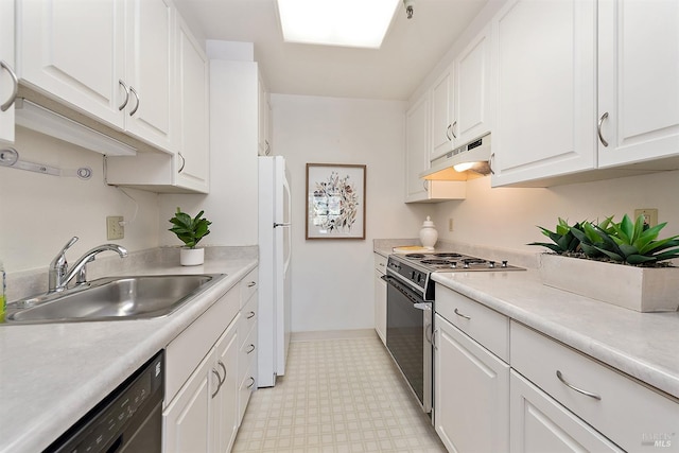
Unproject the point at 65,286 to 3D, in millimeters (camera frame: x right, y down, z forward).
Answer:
(-994, 219, 1024)

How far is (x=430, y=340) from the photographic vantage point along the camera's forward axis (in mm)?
1487

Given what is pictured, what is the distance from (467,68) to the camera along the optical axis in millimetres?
1762

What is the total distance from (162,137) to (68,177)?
15.8 inches

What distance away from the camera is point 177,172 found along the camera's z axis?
1.50 meters

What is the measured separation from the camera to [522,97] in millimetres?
1300

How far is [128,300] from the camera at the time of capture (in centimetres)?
127

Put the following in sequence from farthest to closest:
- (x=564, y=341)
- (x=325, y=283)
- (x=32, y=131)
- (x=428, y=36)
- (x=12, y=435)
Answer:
(x=325, y=283)
(x=428, y=36)
(x=32, y=131)
(x=564, y=341)
(x=12, y=435)

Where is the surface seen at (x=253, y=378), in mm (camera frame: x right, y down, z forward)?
(-570, 1000, 1862)

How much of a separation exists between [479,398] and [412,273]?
2.44ft

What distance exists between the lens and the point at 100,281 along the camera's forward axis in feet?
4.05

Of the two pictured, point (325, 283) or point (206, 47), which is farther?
point (325, 283)

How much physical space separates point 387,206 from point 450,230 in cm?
66

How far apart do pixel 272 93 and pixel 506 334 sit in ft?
9.10

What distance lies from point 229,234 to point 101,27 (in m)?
1.26

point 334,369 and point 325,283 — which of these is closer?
point 334,369

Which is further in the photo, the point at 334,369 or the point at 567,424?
the point at 334,369

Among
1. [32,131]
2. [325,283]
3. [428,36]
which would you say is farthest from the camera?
[325,283]

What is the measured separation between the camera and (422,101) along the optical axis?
247 cm

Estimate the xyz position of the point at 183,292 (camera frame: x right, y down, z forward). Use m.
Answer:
(-0.74, 0.31, 1.34)

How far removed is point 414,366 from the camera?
5.55ft

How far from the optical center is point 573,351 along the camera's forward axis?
71cm

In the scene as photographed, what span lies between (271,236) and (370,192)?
4.31 feet
